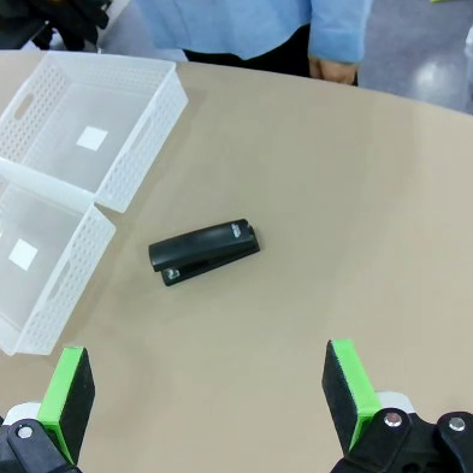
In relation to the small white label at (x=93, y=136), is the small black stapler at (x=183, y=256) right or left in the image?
right
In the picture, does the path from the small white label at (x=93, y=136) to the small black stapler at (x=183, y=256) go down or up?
down
